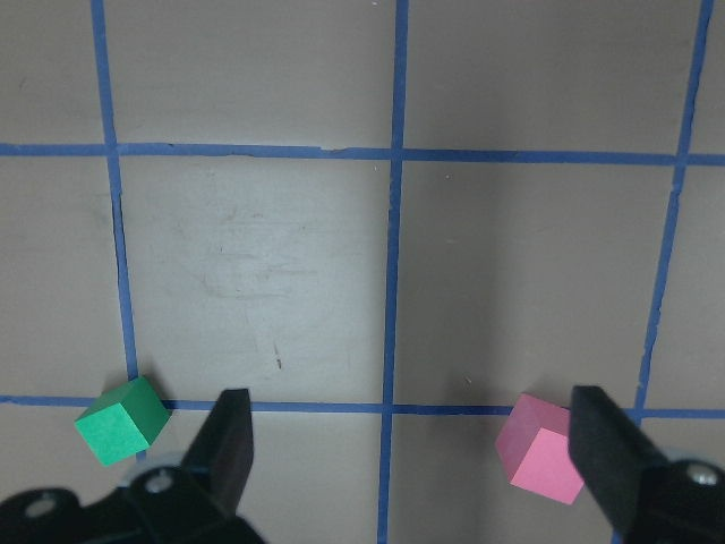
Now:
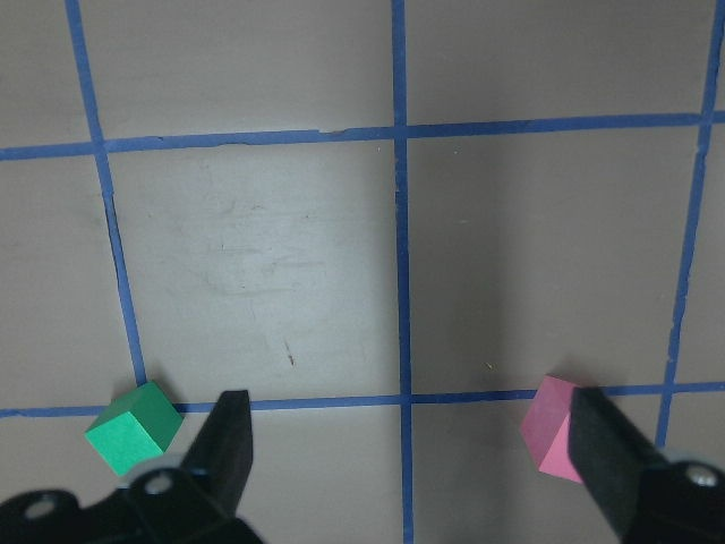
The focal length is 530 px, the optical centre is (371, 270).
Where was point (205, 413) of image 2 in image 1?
[196, 410]
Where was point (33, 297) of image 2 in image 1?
[35, 288]
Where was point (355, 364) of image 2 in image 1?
[340, 371]
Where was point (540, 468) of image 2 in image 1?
[512, 482]
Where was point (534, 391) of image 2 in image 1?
[510, 408]
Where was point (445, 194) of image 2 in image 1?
[436, 214]
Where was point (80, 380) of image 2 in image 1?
[74, 371]
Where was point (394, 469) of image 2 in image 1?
[372, 477]
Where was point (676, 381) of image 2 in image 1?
[646, 406]
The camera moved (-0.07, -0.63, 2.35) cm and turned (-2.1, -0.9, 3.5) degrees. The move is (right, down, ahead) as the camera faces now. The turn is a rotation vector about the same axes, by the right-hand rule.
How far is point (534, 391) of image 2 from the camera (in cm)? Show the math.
In image 1: (510, 408)
Lens distortion: small
Corrected for the turn = (510, 408) rotated by (2.1, 0.9, -3.5) degrees = (525, 379)
Parallax in y = 379 − 391 = -12 px
Pixels from centre = 379 − 270 = 109 px
Depth = (focal length × move down − pixels from centre × move ahead) ÷ parallax = (530 × (-0.63) − 109 × 2.35) ÷ (-12) = (-333.9 − 256.15) ÷ (-12) = -590.05 ÷ (-12) = 49.2 cm
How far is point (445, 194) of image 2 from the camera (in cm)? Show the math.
In image 1: (436, 214)
Lens distortion: small
Corrected for the turn = (436, 214) rotated by (2.1, 0.9, -3.5) degrees = (441, 190)
Parallax in x = 441 − 445 = -4 px, too small to triangulate
Estimated depth ≈ 43.0 cm
